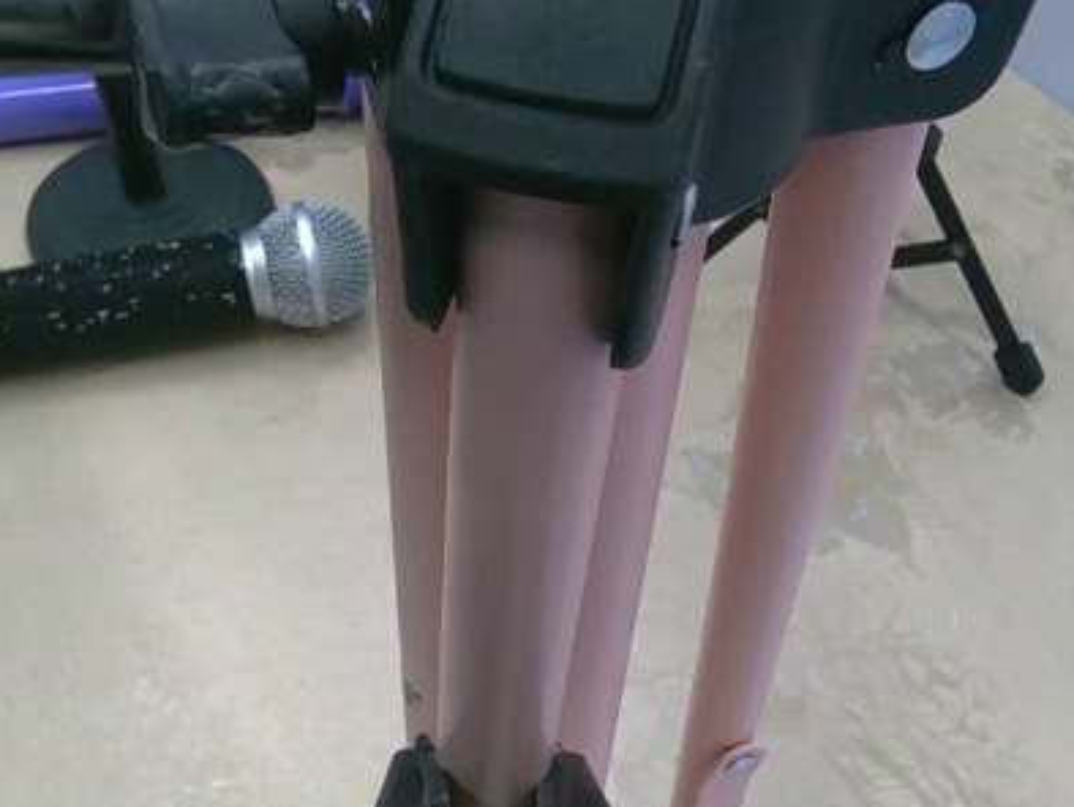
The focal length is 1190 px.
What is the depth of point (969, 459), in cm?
46.8
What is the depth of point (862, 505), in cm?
45.3
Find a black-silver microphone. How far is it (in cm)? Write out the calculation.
Location: (170, 293)
Edge pixels: (58, 263), (74, 359)
Size in pixels = sqrt((74 - 58)**2 + (359 - 263)**2) = 97 px
True size ~ 3.8 cm
Depth = focal length * true size / size in pixels = 1190 * 3.8 / 97 = 46.6 cm
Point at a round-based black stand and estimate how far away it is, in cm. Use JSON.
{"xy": [132, 197], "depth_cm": 51.6}
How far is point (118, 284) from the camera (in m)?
0.462
